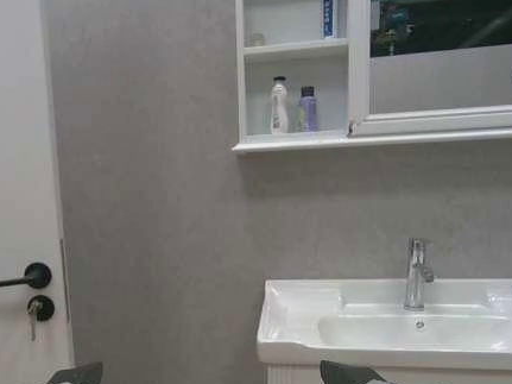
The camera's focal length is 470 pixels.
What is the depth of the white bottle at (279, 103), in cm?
125.3
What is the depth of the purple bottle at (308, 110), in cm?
121.8
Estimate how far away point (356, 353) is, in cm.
89.2
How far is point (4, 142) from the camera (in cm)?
86.0
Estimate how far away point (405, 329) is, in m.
1.20
